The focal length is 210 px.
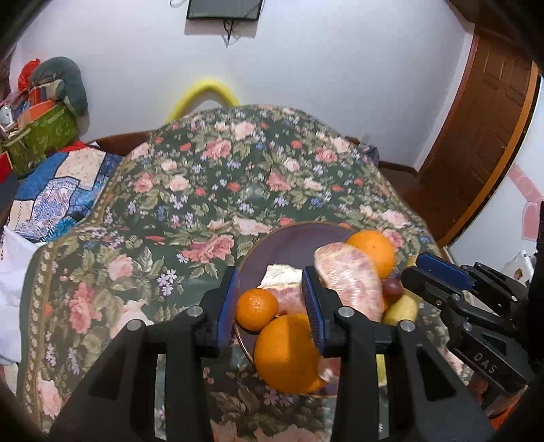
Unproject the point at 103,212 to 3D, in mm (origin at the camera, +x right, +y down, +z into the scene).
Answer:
(-319, -13, 299)

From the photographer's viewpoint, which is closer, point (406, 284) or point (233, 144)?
point (406, 284)

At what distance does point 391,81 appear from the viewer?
1155mm

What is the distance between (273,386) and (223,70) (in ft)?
4.428

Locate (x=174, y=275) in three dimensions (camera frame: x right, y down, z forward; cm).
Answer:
(-9.5, 5.5, 18.4)

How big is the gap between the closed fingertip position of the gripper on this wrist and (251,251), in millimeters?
79

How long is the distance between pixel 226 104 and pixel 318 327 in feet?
4.391

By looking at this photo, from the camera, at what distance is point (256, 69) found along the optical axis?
3.346ft

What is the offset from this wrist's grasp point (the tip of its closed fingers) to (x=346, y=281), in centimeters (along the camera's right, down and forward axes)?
(5.1, 0.8, 0.3)

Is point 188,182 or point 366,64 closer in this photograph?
point 188,182

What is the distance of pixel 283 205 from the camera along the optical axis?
0.343m

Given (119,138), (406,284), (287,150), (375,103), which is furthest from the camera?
(375,103)

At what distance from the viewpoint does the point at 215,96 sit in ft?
3.536

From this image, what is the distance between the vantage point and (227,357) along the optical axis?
14.4cm

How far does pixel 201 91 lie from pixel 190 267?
121.2 centimetres

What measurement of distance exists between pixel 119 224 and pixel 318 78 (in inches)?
53.96

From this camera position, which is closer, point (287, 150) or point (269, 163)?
point (269, 163)

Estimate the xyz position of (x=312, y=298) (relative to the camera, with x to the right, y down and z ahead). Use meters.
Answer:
(0.019, 0.037, 0.091)

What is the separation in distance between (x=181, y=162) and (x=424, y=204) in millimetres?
2039

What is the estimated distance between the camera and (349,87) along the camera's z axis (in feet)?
3.911

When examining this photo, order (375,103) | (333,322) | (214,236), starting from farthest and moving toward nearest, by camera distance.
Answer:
(375,103)
(214,236)
(333,322)

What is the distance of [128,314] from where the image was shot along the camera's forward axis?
0.463 feet

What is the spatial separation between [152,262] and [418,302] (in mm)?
281

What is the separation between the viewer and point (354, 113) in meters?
1.359

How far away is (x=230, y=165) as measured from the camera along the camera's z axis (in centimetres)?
39.7

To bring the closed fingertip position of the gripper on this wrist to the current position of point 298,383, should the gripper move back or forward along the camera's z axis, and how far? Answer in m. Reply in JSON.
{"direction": "back", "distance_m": 0.026}

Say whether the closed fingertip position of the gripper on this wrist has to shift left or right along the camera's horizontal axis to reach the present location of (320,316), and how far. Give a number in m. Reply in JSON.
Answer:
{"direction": "right", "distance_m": 0.020}
